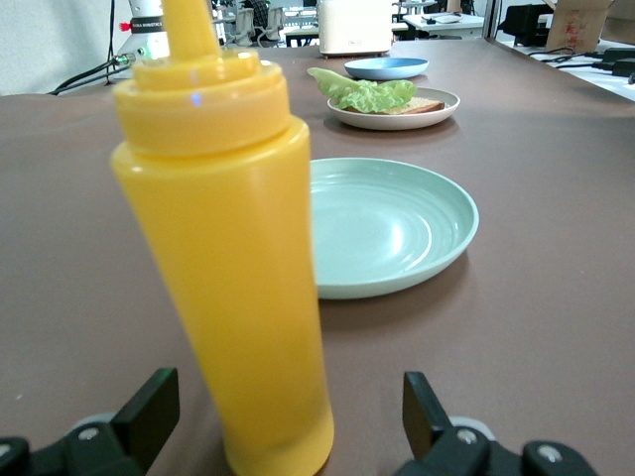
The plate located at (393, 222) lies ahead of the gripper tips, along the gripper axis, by 6 inches.
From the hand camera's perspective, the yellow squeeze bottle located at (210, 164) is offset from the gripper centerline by 3 inches up.
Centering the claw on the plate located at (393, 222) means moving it 3 inches to the right and 2 inches up.
